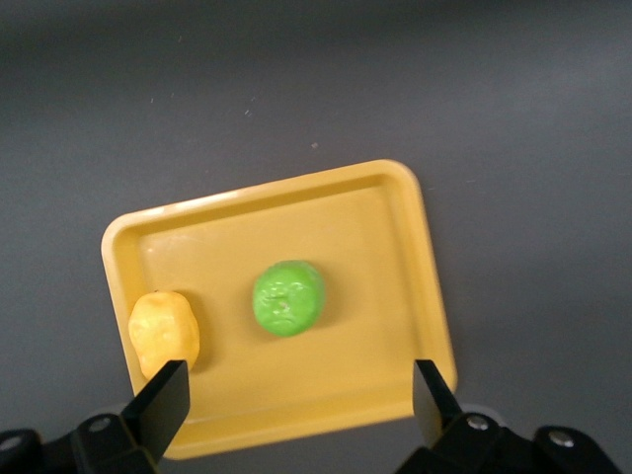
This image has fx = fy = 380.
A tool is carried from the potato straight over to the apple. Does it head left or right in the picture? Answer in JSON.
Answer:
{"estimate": "right"}
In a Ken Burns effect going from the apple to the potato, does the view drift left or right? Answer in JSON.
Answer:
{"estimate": "left"}
